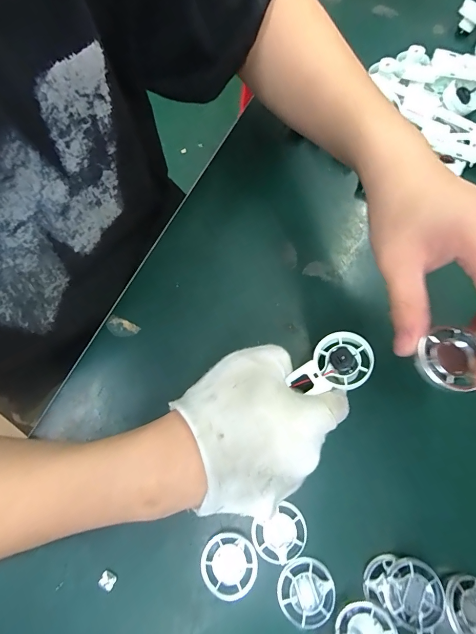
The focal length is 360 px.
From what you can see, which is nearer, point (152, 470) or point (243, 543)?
point (152, 470)

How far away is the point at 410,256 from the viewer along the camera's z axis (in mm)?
208

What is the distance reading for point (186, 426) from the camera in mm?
207

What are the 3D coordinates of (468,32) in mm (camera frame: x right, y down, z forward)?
(308, -381, 474)

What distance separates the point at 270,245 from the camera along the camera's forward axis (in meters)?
0.36

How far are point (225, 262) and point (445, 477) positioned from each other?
263 millimetres

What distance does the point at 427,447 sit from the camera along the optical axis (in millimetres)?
297

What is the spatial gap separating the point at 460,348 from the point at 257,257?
0.20 m

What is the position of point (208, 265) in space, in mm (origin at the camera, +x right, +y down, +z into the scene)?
(-29, -51, 350)

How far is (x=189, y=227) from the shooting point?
361 mm

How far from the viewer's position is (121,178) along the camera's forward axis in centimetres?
36.1

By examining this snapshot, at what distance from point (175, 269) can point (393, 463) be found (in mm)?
259

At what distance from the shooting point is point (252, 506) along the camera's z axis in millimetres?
224

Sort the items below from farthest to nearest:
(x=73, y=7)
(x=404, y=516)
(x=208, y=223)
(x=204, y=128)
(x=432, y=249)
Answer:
1. (x=204, y=128)
2. (x=208, y=223)
3. (x=404, y=516)
4. (x=73, y=7)
5. (x=432, y=249)

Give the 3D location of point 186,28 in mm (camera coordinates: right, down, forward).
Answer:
(-41, -229, 283)

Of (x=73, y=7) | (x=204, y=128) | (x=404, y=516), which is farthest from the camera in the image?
(x=204, y=128)

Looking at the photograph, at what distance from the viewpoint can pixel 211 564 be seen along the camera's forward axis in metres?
0.25

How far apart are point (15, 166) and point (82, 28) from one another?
0.11m

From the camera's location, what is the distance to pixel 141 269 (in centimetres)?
33.7

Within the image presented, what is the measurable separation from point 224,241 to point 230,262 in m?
0.02

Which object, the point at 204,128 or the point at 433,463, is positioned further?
the point at 204,128

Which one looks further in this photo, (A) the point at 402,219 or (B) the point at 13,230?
(B) the point at 13,230

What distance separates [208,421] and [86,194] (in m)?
0.26
